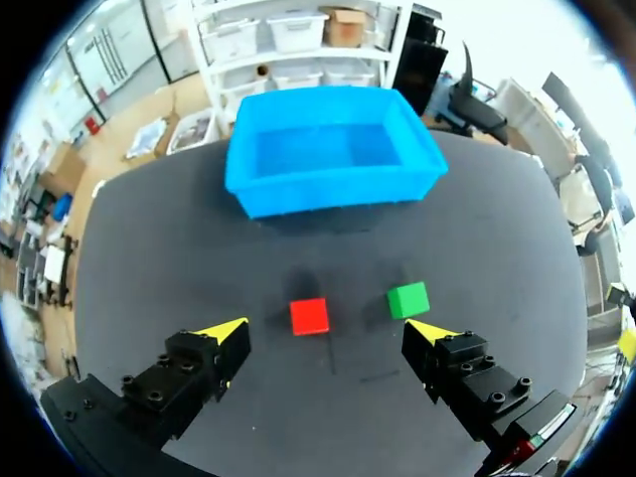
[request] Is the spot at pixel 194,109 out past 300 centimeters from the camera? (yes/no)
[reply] no
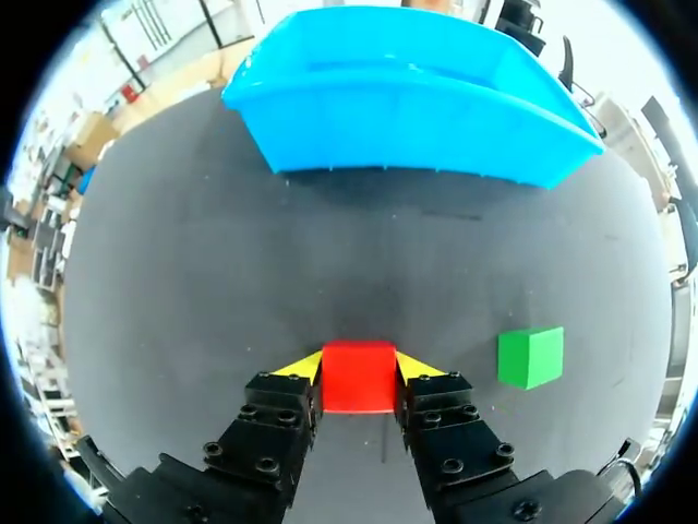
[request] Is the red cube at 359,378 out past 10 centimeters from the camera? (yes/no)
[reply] no
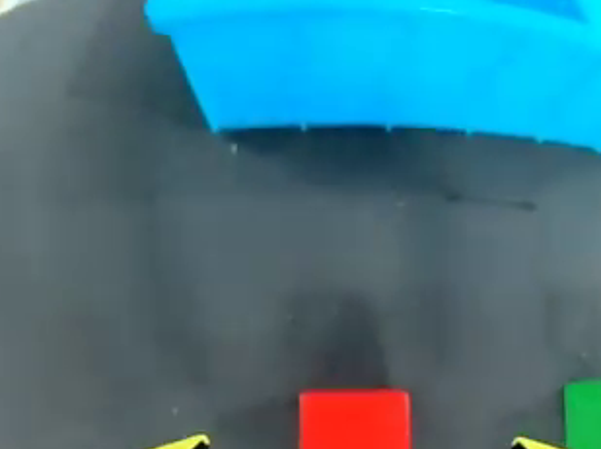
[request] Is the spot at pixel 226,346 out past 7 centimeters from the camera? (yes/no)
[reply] yes
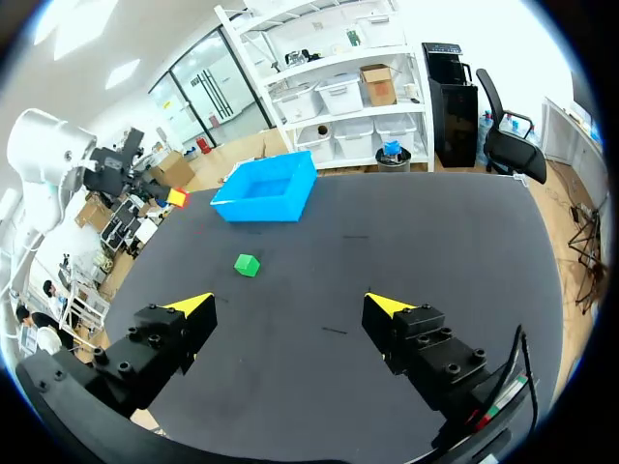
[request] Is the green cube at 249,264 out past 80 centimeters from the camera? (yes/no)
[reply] no
